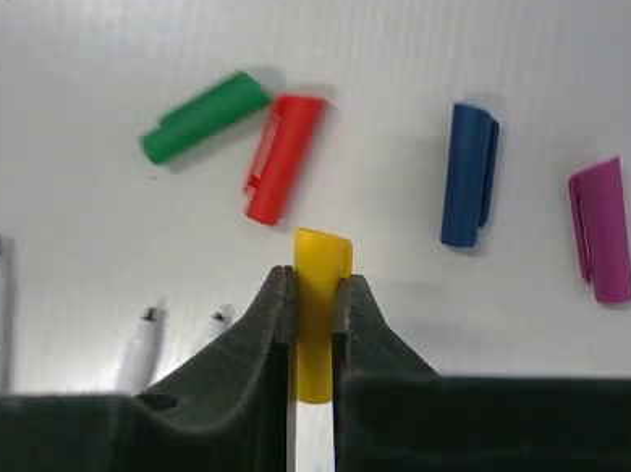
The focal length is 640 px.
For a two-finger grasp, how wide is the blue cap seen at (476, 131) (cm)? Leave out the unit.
1.4

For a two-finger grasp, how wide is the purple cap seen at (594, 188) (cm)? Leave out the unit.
1.4

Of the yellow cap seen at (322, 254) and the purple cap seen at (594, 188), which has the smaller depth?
yellow cap

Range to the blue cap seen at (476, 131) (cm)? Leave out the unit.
18.3

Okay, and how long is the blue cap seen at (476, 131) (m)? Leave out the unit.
0.040

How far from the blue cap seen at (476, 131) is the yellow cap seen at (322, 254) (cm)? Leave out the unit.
6.7

